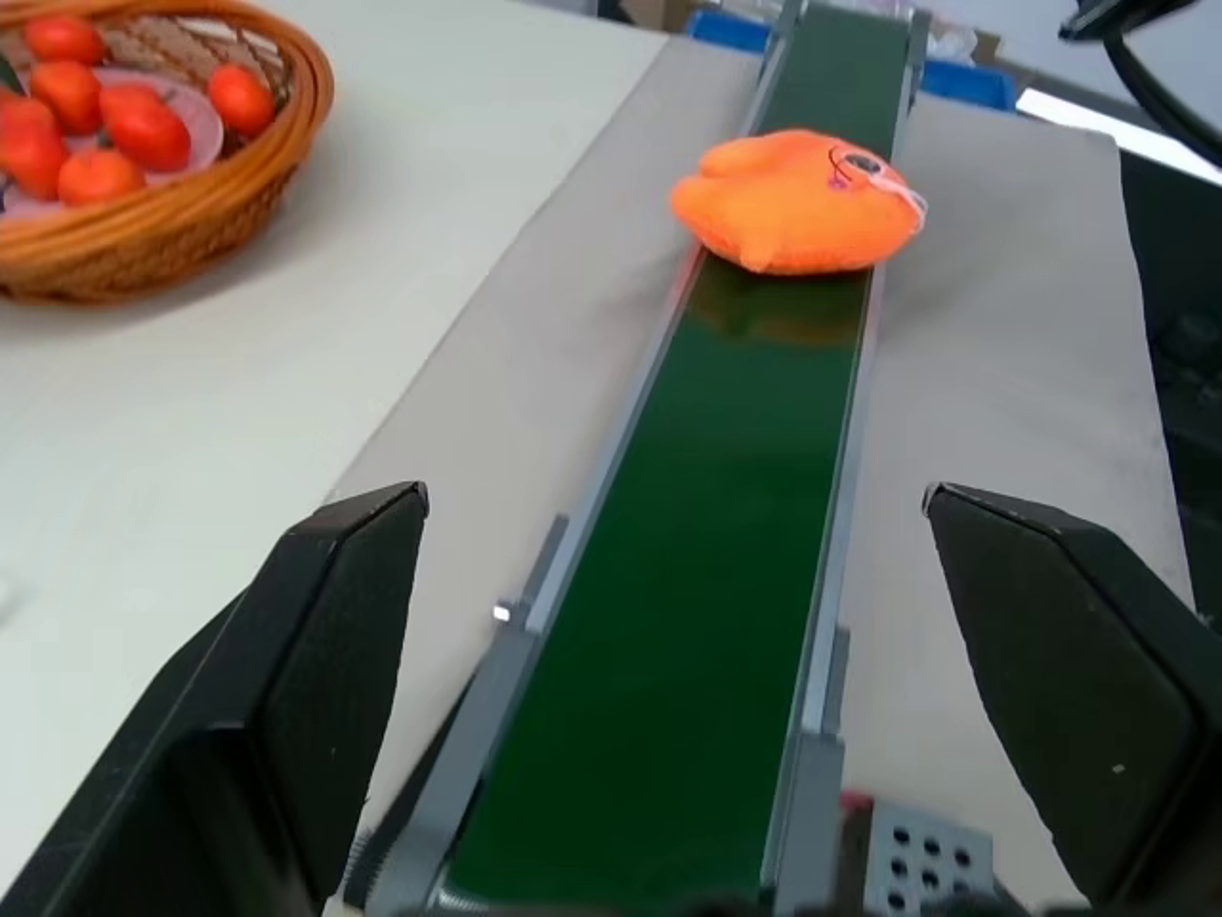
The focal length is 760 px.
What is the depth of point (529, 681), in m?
0.225
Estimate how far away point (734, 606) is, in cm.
24.0
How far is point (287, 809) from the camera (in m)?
0.062
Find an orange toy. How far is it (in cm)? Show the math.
Position in the image: (787, 201)
Edge pixels: (673, 202), (925, 202)
Size in the image = 925 − 673 = 252 px
Actual size ≈ 11.1 cm
Distance from the camera = focal length × actual size / size in the image = 760 × 11.1 / 252 = 33.5 cm
